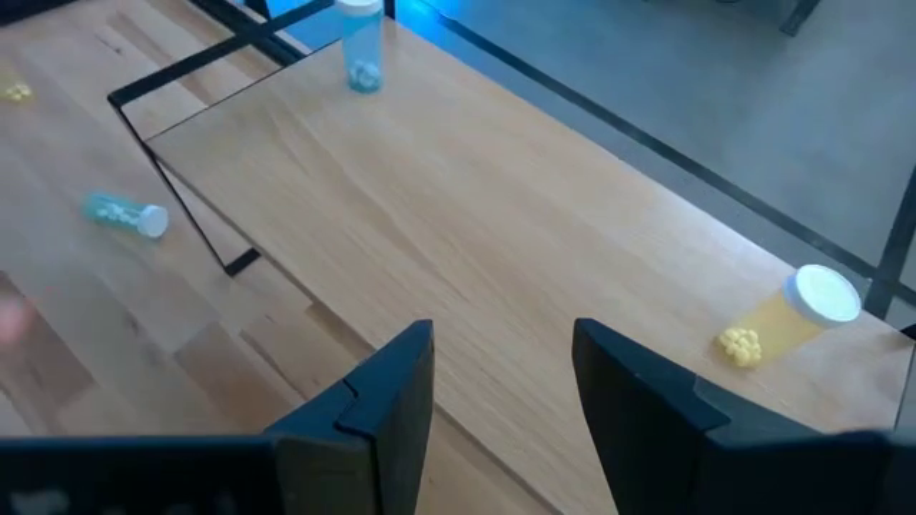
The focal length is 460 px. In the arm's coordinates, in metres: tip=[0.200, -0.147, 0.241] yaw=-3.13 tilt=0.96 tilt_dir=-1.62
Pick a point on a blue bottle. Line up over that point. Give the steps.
Blue bottle: pixel (358, 29)
Where the gripper would land: (470, 442)
Offset right in the picture ≈ -0.070 m
Offset up in the picture ≈ 0.222 m
Picture right, in the arm's axes = (cos(yaw), sin(yaw)) = (cos(-3.13), sin(-3.13)) = (-1.000, -0.012)
Picture up, in the arm's axes = (-sin(yaw), cos(yaw)) = (0.012, -1.000)
Move = offset right × picture right + offset up × picture up = -0.070 × (-1.000, -0.012) + 0.222 × (0.012, -1.000) = (0.073, -0.221) m
Goal = tip + move = (0.200, -0.147) + (0.073, -0.221) = (0.273, -0.368) m
Distance to move = √(0.073² + (-0.221)²) = 0.233 m
Lined up already (within 0.02 m)? 0.233 ≥ 0.02, so no
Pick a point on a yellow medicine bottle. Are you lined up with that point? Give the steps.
Yellow medicine bottle: pixel (816, 302)
Where the gripper would land: (470, 442)
Offset right in the picture ≈ 0.132 m
Offset up in the picture ≈ 0.041 m
Picture right, in the arm's axes = (cos(yaw), sin(yaw)) = (cos(-3.13), sin(-3.13)) = (-1.000, -0.012)
Picture up, in the arm's axes = (-sin(yaw), cos(yaw)) = (0.012, -1.000)
Move = offset right × picture right + offset up × picture up = 0.132 × (-1.000, -0.012) + 0.041 × (0.012, -1.000) = (-0.132, -0.043) m
Goal = tip + move = (0.200, -0.147) + (-0.132, -0.043) = (0.068, -0.190) m
Distance to move = √((-0.132)² + (-0.043)²) = 0.139 m
Lined up (within 0.02 m)? 0.139 ≥ 0.02, so no
